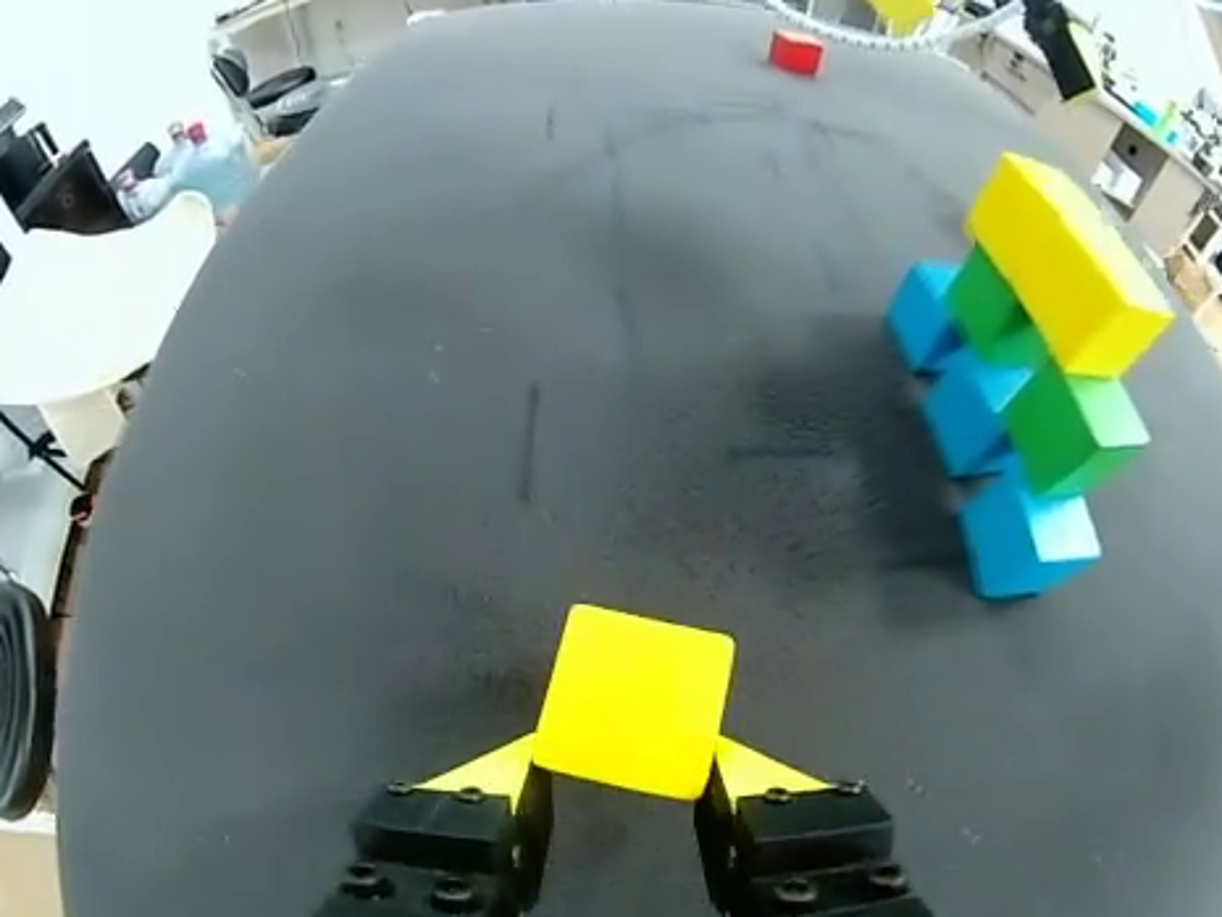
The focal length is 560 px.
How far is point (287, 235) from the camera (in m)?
0.21
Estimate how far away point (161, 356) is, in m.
0.18
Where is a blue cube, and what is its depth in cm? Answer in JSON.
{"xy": [921, 321], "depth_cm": 16.9}
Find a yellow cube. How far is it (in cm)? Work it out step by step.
Pixel: (634, 705)
Endpoints: (550, 685), (717, 721)
Size in pixels = √((717 − 550)² + (721 − 685)²) = 171 px
Actual size ≈ 3.1 cm
Depth = focal length × actual size / size in pixels = 560 × 3.1 / 171 = 10.2 cm
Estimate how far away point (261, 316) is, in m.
0.19
